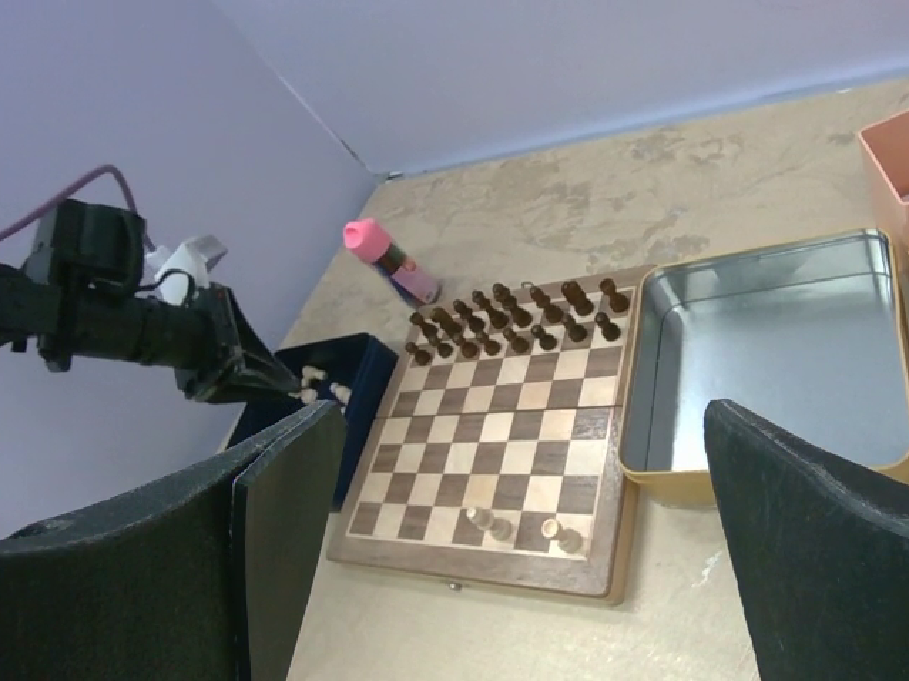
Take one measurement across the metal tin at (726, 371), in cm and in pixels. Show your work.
True span: about 19.1 cm
Opposite edges: (629, 379), (908, 357)
Apparent span = sqrt((908 - 629)^2 + (379 - 357)^2) = 280 px
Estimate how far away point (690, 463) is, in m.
0.455
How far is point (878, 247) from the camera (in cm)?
42.9
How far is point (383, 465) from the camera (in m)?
0.589
